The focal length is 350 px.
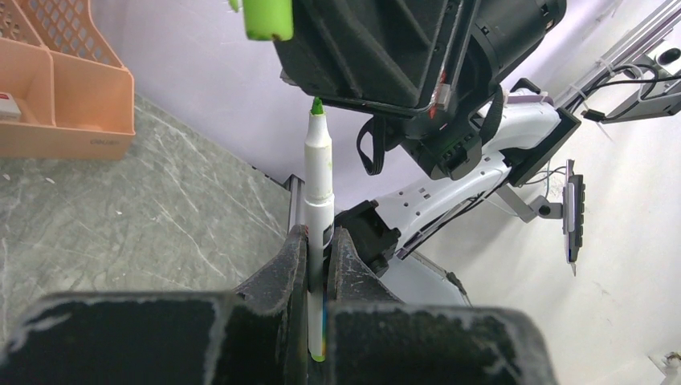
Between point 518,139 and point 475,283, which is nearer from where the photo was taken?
point 518,139

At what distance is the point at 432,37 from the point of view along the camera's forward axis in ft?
0.427

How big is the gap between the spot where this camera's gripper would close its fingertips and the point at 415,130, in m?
0.131

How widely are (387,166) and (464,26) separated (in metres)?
0.586

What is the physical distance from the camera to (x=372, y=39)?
11.0cm

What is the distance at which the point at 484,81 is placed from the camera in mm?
241

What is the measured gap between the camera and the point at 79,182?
36.4 cm

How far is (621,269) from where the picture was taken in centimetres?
126.9

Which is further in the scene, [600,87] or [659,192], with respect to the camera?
[659,192]

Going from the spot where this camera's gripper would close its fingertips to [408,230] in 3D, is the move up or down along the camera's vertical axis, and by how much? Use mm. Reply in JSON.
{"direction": "down", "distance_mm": 27}

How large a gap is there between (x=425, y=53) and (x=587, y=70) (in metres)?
0.699

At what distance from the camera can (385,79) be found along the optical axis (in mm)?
123

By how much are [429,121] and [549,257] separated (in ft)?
3.885

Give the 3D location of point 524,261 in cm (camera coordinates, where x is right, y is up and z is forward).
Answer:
(63.0, -22.7, 117.6)

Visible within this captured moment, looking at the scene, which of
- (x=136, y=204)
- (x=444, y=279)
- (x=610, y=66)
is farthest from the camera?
(x=444, y=279)

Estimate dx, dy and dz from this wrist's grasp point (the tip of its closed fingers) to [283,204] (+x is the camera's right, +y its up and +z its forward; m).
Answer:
(-0.094, -0.001, 0.467)

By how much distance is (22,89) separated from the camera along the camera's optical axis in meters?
0.346

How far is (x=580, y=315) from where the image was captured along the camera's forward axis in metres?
1.398

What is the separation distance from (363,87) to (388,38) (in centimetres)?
2.0

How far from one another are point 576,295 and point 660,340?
2.213 feet

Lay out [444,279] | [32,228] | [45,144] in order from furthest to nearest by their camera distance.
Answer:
[444,279], [45,144], [32,228]

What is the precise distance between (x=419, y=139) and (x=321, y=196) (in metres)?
0.187

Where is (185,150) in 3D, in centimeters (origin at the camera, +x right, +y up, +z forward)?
(-23.8, 6.9, 53.5)

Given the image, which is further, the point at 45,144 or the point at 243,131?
the point at 243,131

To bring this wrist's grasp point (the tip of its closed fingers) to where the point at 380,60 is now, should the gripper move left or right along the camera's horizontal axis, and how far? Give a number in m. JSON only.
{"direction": "right", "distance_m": 0.019}

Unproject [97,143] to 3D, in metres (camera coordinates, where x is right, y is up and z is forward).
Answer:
(-0.271, 0.058, 0.384)

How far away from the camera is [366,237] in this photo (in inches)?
16.23
